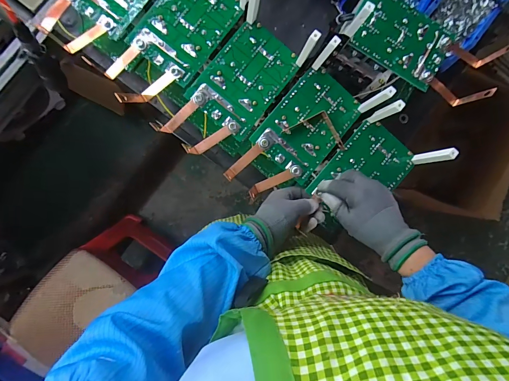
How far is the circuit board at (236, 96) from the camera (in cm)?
47.0
